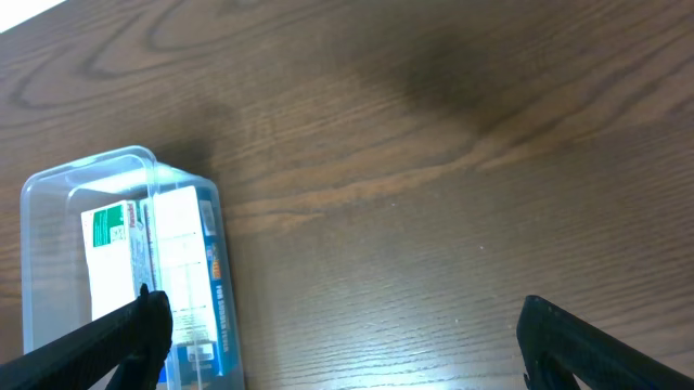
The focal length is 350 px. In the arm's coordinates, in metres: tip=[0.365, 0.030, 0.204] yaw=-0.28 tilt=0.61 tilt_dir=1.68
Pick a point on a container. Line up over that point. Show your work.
Container: at (119, 174)
Going straight down, the gripper lands at: (408, 266)
Gap right in the picture ≈ -0.237 m
Gap up in the picture ≈ 0.074 m
Picture right, in the arm's axes = (cos(yaw), sin(yaw)) = (cos(-0.28), sin(-0.28)) = (0.961, -0.276)
Picture up, in the arm's axes = (-sin(yaw), cos(yaw)) = (0.276, 0.961)
Move = gap right · picture right + gap up · picture up = -0.237 · (0.961, -0.276) + 0.074 · (0.276, 0.961) = (-0.207, 0.137) m
Goal = tip + move = (0.365, 0.030) + (-0.207, 0.137) = (0.158, 0.167) m
Distance to move = √((-0.207)² + 0.137²) = 0.248 m
Lined up before the move (within 0.02 m)? 0.248 ≥ 0.02, so no
